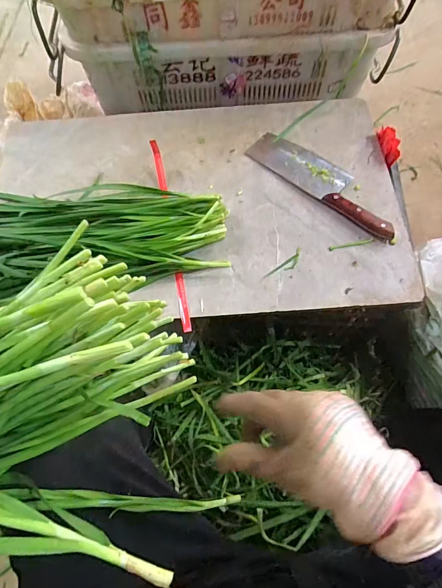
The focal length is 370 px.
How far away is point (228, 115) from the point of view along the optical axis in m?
0.690

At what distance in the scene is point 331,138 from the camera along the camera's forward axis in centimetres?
67.3

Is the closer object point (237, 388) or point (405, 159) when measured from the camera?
point (237, 388)

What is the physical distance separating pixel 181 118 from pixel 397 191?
41.8cm

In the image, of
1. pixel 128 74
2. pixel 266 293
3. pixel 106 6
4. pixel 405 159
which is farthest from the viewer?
pixel 405 159

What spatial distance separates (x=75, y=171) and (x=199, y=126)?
0.793 ft

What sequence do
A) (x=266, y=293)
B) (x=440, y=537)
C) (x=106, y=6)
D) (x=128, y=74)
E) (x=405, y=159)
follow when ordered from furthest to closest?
(x=405, y=159) → (x=128, y=74) → (x=106, y=6) → (x=266, y=293) → (x=440, y=537)

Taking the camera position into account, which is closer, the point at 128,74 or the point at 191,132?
the point at 191,132

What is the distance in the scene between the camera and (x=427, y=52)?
129.1 centimetres

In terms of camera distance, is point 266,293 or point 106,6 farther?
point 106,6

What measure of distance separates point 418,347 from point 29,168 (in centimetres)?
74.4

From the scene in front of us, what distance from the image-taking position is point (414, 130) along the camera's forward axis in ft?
3.666

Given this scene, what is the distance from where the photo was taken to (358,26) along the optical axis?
0.713 metres

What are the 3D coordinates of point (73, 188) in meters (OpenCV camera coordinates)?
(-0.252, -0.181, 0.626)

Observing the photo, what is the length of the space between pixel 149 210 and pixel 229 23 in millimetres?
421

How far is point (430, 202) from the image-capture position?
1.005m

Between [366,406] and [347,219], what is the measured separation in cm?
31.3

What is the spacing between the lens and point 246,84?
0.807m

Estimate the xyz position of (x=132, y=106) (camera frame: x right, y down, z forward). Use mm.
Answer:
(-204, -432, 842)

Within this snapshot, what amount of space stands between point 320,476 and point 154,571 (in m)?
0.123

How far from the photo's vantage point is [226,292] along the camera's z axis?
545mm

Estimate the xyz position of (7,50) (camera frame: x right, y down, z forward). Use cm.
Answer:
(-74.0, -84.6, 126.6)

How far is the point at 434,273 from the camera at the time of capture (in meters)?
0.548
